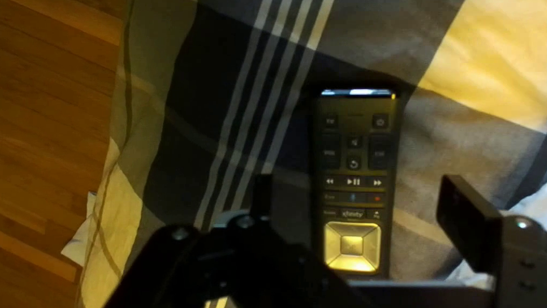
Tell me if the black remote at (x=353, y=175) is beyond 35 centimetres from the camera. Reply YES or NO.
NO

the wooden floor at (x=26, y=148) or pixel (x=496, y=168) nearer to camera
Pixel (x=496, y=168)

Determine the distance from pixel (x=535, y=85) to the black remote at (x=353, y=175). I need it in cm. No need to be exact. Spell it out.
Ten centimetres

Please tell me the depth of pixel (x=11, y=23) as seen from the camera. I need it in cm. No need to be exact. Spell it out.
One hundred centimetres

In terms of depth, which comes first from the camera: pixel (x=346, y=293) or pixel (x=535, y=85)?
Pixel (x=346, y=293)

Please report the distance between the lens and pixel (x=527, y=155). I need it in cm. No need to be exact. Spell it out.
Twenty-two centimetres

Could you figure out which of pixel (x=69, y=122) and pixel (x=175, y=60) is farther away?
Pixel (x=69, y=122)

